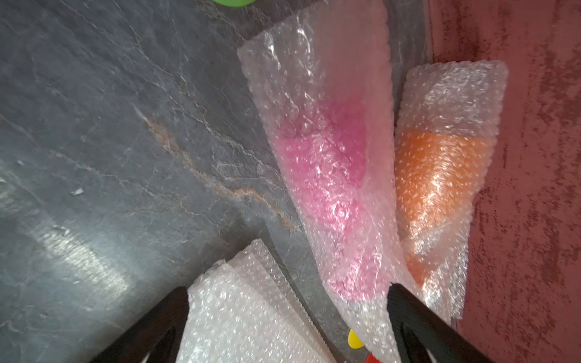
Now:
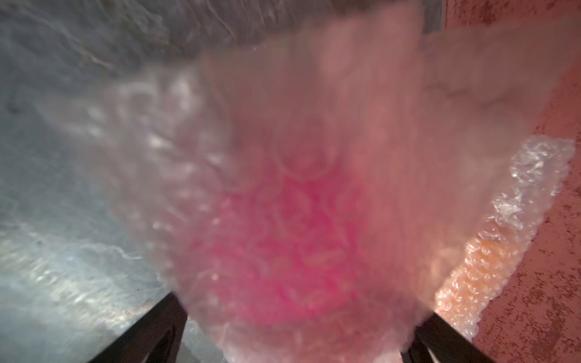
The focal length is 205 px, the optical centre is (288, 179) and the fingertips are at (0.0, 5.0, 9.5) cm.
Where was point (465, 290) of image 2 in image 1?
[453, 176]
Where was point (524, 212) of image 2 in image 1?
[482, 112]
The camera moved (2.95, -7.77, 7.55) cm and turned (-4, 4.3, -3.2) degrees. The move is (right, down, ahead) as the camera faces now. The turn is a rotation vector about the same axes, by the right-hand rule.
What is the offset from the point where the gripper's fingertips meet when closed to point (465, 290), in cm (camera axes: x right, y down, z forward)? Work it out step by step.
Match in image 1: (453, 176)
Lens distortion: small
With the camera's turn undone = (453, 176) rotated by (4, -4.3, 3.2) degrees = (430, 171)
Parallax in y = 171 - 290 = -119 px
Pixels from centre = 171 - 179 = -8 px
Depth = (focal length * move down - pixels from centre * move ahead) / parallax = (205 * (-7.77) - (-8) * 7.55) / (-119) = (-1592.85 - (-60.4)) / (-119) = -1532.45 / (-119) = 12.9 cm
Right of the camera ~ 11.3 cm
Down from the camera ~ 6.6 cm
Offset = (right, down, depth) - fingertips = (11.3, 6.6, 12.9) - (0.0, 5.0, 9.5) = (11.3, 1.6, 3.4) cm
Would the fingertips close on that exact spot? no
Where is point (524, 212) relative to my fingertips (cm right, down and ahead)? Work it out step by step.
Match in image 1: (482, 112)
Lens distortion: small
With the camera's turn undone = (482, 112) rotated by (4, -4.3, 3.2) degrees = (462, 111)
Parallax in y = 111 - 212 = -101 px
Pixels from centre = 111 - 179 = -68 px
Depth = (focal length * move down - pixels from centre * move ahead) / parallax = (205 * (-7.77) - (-68) * 7.55) / (-101) = (-1592.85 - (-513.4)) / (-101) = -1079.45 / (-101) = 10.7 cm
Right of the camera ~ 12.5 cm
Down from the camera ~ 1.6 cm
Offset = (right, down, depth) - fingertips = (12.5, 1.6, 10.7) - (0.0, 5.0, 9.5) = (12.5, -3.4, 1.2) cm
Would the fingertips close on that exact spot? no
